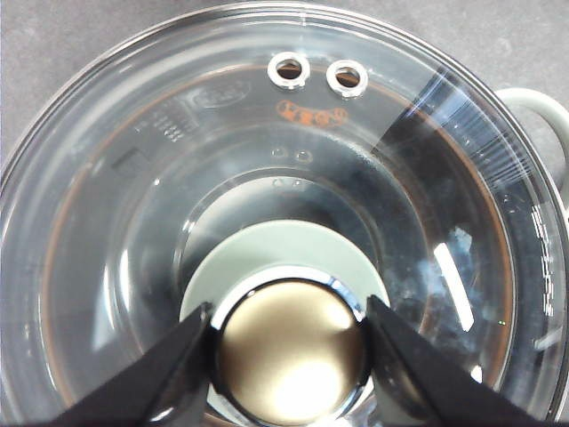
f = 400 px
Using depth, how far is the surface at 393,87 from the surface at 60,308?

0.178 meters or so.

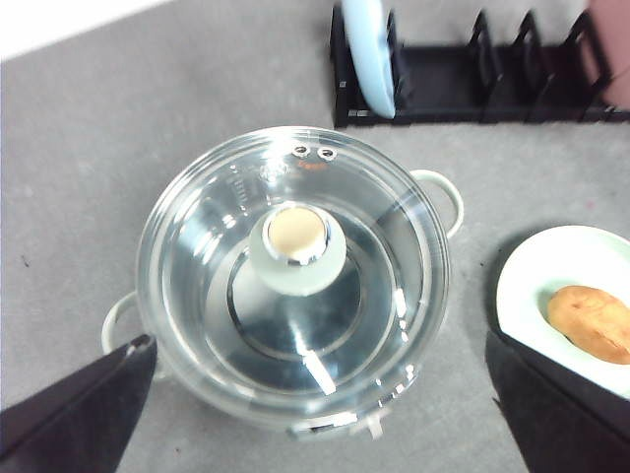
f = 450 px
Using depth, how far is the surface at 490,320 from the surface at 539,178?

0.197 meters or so.

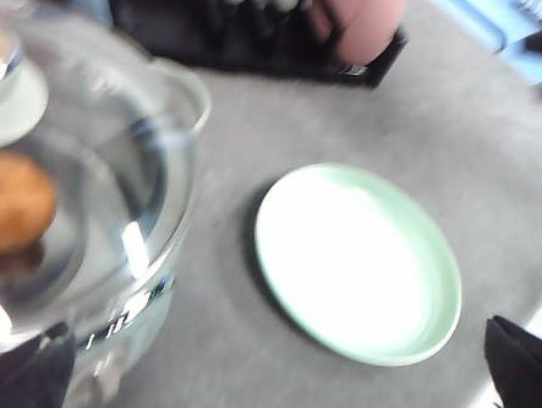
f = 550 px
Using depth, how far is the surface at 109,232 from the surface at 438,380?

0.300 meters or so.

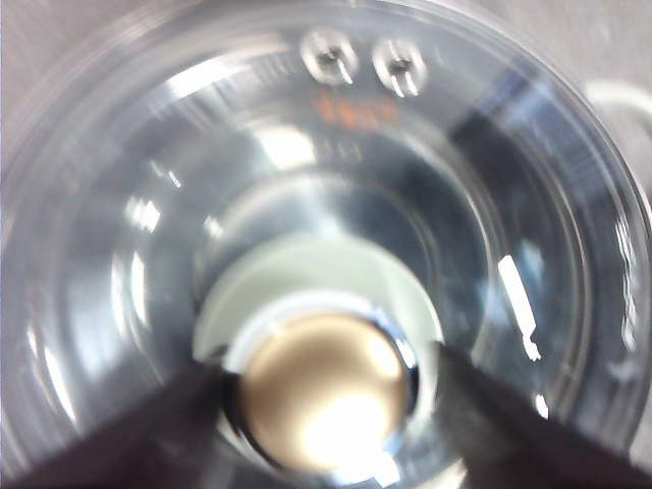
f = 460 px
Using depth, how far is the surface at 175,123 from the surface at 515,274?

0.174 meters or so.

